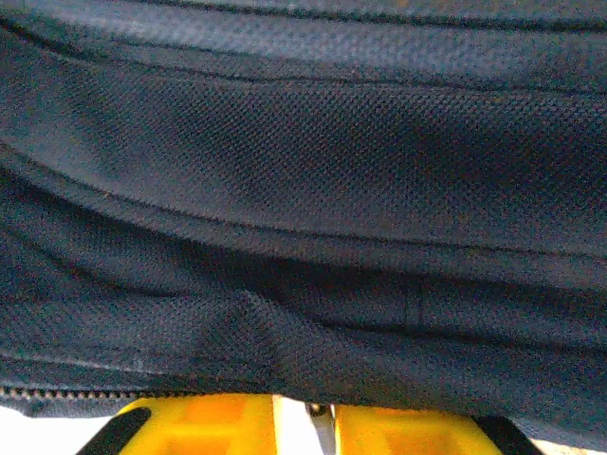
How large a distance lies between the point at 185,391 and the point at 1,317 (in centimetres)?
3.4

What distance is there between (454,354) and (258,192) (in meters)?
0.042

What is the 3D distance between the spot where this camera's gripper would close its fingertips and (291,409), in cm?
1.6

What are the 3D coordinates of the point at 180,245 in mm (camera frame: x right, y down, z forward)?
(-23, 3, 68)

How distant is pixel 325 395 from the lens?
6.1 centimetres

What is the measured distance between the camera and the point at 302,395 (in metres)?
0.062

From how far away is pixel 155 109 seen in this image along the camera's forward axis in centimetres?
6.0

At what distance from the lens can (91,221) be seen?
6.9cm

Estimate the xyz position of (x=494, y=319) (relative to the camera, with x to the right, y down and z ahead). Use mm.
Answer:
(33, 16, 63)

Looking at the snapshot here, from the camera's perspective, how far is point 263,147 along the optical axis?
0.196 ft

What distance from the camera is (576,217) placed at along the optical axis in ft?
0.189

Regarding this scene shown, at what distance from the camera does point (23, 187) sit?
6.9 cm

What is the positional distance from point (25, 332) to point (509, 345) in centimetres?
8.4

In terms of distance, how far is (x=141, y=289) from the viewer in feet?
0.223

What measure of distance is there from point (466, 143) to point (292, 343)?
0.137 ft

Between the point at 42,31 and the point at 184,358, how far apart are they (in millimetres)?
59

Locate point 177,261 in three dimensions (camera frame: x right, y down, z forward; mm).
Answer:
(-23, 6, 68)

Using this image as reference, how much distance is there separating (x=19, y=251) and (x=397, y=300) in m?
0.070

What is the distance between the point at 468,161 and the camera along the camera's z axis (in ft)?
0.189

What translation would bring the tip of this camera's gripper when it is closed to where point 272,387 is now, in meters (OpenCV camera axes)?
(-0.007, -0.008, -0.031)

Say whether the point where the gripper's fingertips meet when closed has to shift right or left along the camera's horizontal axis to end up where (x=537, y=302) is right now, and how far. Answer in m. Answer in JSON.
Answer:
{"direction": "right", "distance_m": 0.039}
